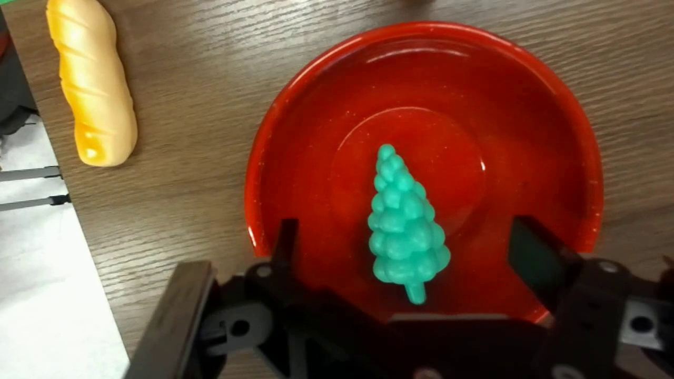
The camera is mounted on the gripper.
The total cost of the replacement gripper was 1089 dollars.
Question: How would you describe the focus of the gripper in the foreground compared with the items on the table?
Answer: The gripper is more blurred.

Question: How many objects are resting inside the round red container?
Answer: There is one object resting inside it.

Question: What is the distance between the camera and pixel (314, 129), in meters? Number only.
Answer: 0.217

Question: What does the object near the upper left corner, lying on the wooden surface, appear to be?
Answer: A toy bread loaf

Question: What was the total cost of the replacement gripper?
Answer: The total cost of the replacement gripper was 1089 dollars.

